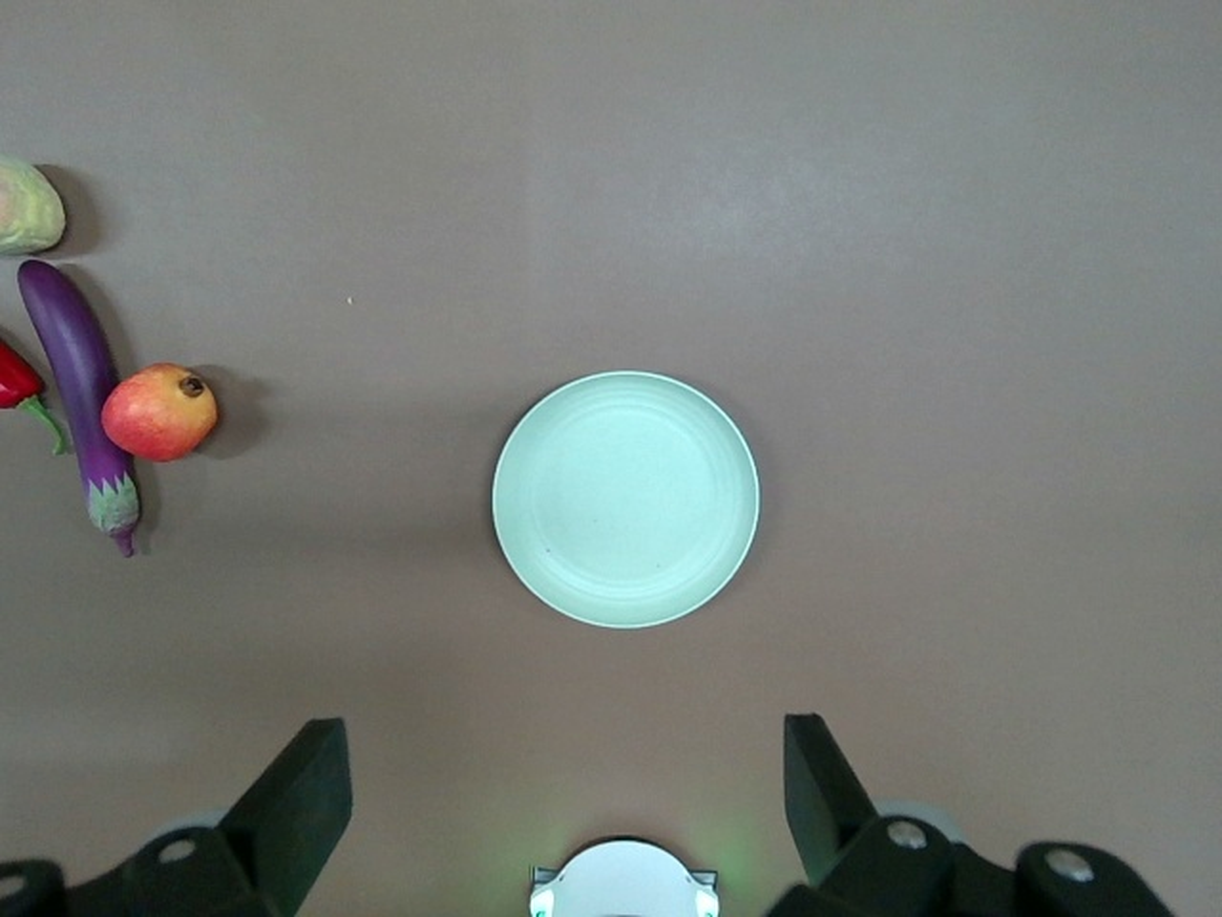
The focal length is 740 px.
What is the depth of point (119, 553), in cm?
66.0
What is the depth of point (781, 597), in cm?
66.7
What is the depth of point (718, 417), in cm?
61.5
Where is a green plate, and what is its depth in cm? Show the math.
Pixel: (627, 497)
Opposite edges: (491, 499), (758, 499)
Span in the image = 758 - 491 = 267 px
Real span ~ 22.5 cm
Distance = focal length * real span / span in the image = 740 * 22.5 / 267 = 62.4 cm
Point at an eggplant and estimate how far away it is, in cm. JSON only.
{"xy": [75, 383], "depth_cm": 58.4}
